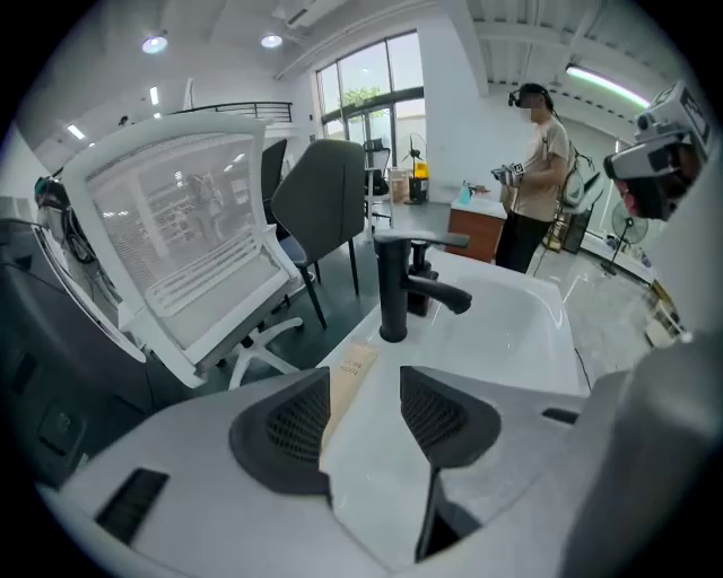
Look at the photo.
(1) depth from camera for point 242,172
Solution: I'd say 0.327 m.
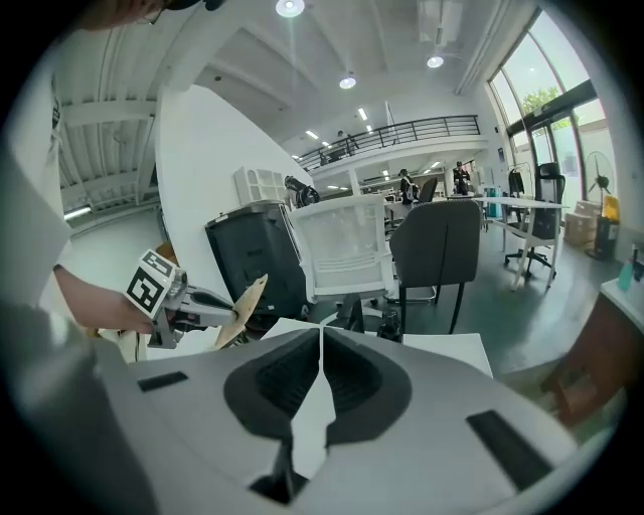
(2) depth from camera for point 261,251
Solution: I'd say 1.021 m.
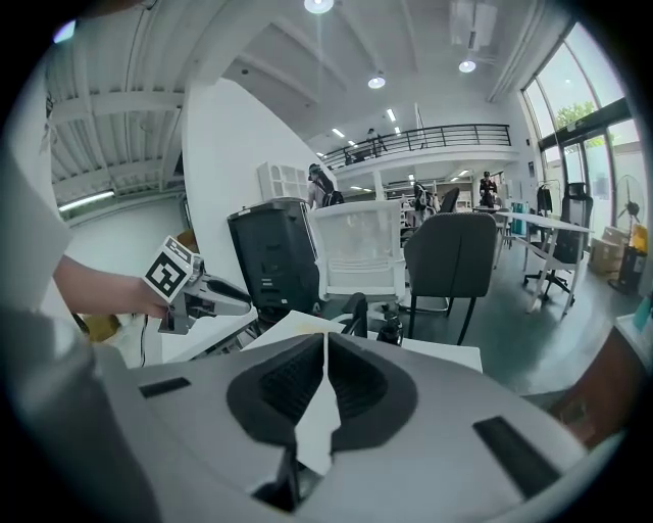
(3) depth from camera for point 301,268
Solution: I'd say 1.193 m.
